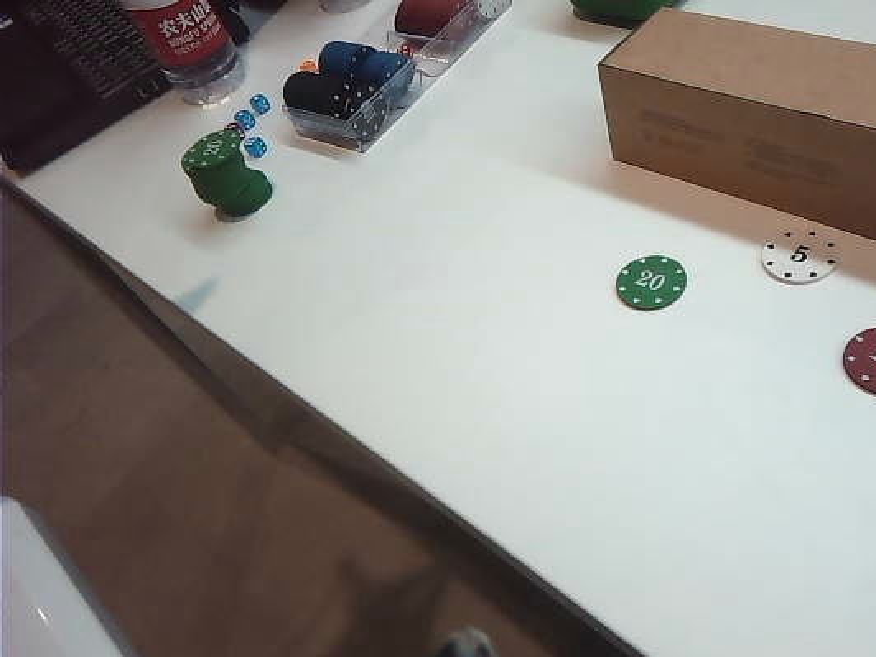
tool tip to the brown cardboard box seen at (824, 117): 34 cm.
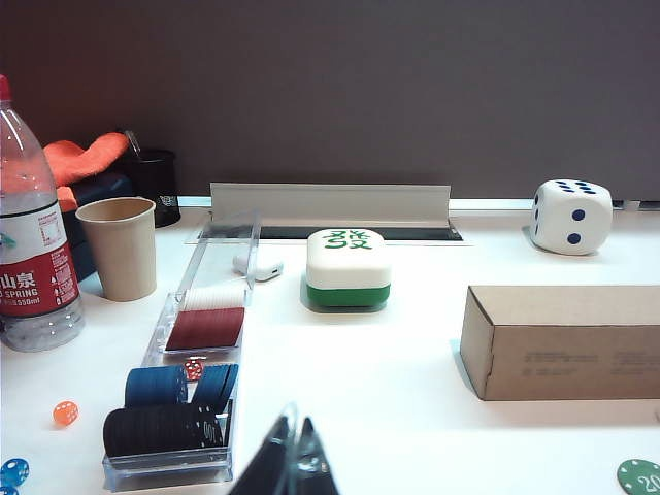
tool tip to the box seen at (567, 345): 31 cm.
